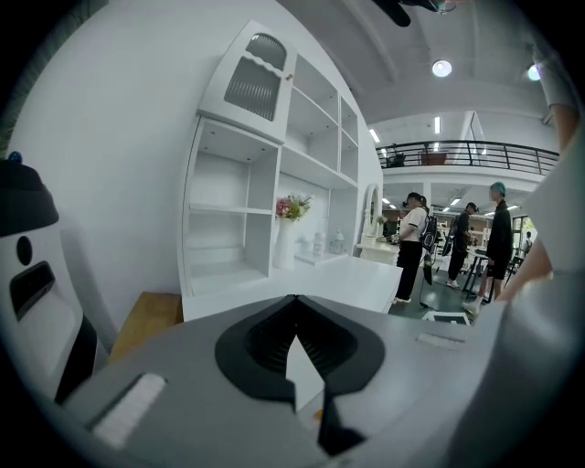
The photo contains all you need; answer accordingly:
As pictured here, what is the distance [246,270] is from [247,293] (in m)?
0.161

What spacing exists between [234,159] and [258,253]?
1.402 feet

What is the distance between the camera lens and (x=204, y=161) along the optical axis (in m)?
0.474

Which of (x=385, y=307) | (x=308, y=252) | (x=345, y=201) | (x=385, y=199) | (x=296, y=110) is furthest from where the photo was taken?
(x=385, y=199)

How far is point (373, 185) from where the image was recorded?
65.83 inches

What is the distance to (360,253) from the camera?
5.146 feet

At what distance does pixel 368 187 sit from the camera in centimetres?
167.6

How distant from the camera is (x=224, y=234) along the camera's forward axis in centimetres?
58.5

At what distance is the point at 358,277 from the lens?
567 mm

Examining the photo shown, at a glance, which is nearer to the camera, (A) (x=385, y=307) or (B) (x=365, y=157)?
(A) (x=385, y=307)

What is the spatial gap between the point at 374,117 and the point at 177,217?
587.5cm

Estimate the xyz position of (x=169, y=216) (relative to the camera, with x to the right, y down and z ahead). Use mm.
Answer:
(-471, -60, 418)

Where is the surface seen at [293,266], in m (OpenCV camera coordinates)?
(0.000, 0.168, 0.658)

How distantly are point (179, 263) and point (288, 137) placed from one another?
0.829 meters

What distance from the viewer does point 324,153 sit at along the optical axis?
2.469ft

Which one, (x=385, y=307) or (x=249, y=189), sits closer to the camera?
(x=385, y=307)

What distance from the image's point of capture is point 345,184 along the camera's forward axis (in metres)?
0.860

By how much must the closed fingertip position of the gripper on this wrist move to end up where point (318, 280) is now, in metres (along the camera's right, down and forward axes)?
(0.089, 0.139, 0.416)

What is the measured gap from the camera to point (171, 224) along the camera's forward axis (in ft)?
1.396

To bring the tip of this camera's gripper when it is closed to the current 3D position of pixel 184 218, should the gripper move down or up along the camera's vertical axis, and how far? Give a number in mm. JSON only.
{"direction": "up", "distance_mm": 86}

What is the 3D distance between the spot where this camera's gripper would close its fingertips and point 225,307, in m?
0.294

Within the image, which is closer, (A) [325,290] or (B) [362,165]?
(A) [325,290]

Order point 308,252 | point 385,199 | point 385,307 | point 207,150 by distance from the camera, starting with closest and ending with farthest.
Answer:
point 385,307
point 207,150
point 308,252
point 385,199

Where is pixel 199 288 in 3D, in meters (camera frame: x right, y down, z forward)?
(-0.284, 0.171, 0.352)

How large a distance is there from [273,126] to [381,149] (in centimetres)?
531.9

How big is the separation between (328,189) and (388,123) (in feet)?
17.189

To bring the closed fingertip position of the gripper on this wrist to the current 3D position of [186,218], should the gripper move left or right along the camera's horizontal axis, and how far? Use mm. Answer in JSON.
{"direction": "left", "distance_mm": 276}
